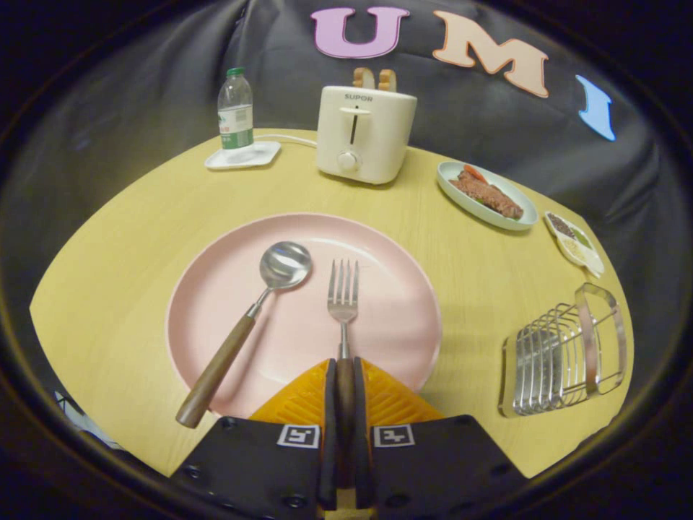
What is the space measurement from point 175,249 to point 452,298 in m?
0.33

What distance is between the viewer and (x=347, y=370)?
0.398 feet

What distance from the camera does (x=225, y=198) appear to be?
12.27 inches

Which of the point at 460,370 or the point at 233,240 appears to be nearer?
the point at 460,370

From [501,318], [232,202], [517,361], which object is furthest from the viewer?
[232,202]

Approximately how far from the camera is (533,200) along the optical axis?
16.79 inches

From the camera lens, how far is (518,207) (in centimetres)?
27.2

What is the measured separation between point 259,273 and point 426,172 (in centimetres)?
38.0

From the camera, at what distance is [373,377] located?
112 mm

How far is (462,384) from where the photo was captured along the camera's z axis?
0.530 ft

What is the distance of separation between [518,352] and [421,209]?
0.832ft

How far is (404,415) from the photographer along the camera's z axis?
0.246 ft

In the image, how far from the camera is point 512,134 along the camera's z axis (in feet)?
1.42

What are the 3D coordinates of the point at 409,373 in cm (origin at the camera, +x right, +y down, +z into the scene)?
(4.7, 9.5, 15.1)

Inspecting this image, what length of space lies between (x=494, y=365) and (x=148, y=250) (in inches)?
16.87

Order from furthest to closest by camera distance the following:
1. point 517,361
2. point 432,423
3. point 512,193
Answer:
point 512,193, point 517,361, point 432,423

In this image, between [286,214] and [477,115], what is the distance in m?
0.60

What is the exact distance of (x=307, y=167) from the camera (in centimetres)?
38.9

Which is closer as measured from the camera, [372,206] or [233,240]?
[233,240]

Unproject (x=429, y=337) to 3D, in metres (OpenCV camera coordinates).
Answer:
(0.064, 0.069, 0.167)

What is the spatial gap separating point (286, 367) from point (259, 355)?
25mm

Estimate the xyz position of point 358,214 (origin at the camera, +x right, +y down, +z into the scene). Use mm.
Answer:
(15, -68, 304)
